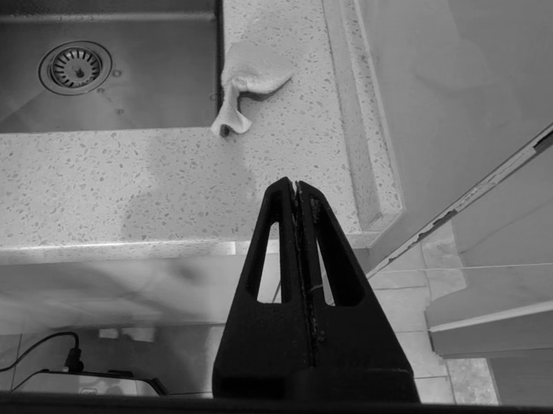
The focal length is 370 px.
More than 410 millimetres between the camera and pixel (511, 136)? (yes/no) no
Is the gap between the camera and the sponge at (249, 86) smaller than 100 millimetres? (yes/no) no
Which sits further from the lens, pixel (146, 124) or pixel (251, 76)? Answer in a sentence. Pixel (146, 124) is further.
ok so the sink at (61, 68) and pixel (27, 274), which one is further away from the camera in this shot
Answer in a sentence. I think the sink at (61, 68).
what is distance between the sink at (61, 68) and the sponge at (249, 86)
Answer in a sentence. That's roughly 449 millimetres.
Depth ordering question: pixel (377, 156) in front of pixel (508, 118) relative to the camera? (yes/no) no
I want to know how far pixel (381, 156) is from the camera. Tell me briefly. Close to 296 millimetres.
